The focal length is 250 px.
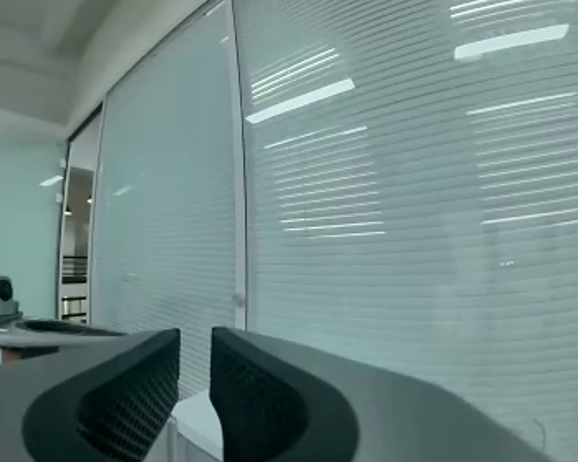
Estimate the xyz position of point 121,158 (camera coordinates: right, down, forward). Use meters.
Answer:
(-0.943, -0.425, 1.179)

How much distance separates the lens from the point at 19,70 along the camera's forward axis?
4.217 feet

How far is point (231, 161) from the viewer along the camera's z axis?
0.84 meters

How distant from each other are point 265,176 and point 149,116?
81.4 centimetres

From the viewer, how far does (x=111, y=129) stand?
4.199 ft

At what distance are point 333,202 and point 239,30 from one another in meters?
0.82

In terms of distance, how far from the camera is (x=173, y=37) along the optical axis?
1.05 m

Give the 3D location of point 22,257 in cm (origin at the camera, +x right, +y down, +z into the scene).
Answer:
(-243.0, 31.9, 147.1)

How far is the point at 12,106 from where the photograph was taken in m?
1.29

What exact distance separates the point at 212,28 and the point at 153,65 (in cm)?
47.9

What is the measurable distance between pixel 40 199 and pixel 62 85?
54.17 inches

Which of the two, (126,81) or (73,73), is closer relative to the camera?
(126,81)

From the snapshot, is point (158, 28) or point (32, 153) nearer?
point (158, 28)

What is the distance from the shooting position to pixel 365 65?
65.2cm

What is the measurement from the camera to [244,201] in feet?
2.67

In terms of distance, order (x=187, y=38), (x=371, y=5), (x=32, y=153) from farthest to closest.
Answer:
(x=32, y=153) > (x=187, y=38) > (x=371, y=5)

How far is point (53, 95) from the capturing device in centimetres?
165.2

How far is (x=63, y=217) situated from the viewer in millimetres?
1773

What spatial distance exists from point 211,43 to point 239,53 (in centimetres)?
21.5

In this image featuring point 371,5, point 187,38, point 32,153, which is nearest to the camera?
point 371,5

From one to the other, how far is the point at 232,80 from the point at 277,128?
1.017 ft

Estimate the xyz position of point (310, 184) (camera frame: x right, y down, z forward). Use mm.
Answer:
(64, -132, 732)
